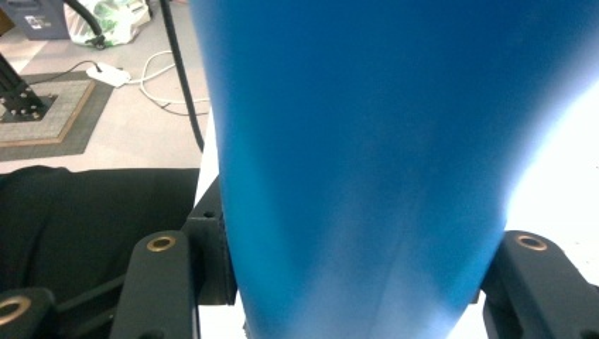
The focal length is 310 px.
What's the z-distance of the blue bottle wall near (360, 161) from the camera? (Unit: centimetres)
approximately 4.5cm
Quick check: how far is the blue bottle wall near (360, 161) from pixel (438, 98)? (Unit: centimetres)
approximately 1.3cm
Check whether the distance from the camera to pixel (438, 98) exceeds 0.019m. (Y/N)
Y
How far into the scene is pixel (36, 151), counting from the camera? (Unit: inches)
approximately 52.7in
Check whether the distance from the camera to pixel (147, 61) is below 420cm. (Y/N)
Y
